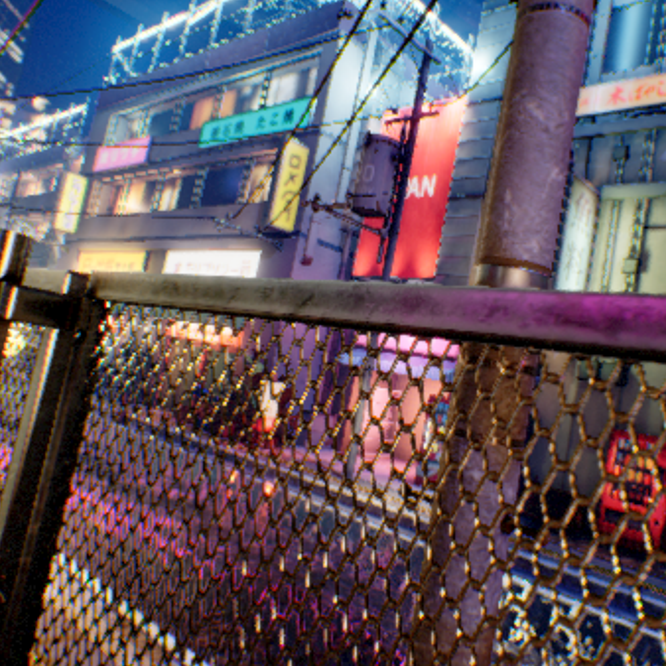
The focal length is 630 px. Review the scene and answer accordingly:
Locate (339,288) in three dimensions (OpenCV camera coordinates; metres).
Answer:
(0.02, -0.07, 1.00)

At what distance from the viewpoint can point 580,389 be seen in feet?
41.9

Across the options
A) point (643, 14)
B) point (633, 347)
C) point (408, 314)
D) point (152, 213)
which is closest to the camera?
point (633, 347)

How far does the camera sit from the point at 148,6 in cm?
4383

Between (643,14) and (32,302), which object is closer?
(32,302)

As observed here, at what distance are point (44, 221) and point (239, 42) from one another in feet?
84.6

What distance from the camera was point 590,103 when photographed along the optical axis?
43.9 ft

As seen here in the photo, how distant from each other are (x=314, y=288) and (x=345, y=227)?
17.4 meters

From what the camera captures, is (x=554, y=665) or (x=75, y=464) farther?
(x=554, y=665)

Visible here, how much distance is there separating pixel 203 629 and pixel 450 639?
15.6 feet

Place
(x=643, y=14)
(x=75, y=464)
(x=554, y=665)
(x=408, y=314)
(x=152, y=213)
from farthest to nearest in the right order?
(x=152, y=213) → (x=643, y=14) → (x=554, y=665) → (x=75, y=464) → (x=408, y=314)

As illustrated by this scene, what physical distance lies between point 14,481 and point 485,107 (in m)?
15.6

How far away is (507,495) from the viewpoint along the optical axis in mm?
1514

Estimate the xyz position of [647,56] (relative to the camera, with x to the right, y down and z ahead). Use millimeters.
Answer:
(6928, -6107, 12958)

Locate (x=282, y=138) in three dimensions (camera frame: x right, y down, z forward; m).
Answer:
(-1.30, -5.39, 17.48)

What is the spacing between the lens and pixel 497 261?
155 cm

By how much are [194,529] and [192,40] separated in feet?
151

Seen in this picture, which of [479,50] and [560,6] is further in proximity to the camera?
[479,50]

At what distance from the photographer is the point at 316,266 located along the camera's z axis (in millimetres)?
17989

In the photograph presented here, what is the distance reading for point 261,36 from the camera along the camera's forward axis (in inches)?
822

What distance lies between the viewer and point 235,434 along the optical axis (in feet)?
57.3

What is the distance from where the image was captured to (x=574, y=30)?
158 centimetres

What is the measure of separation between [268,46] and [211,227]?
241 inches
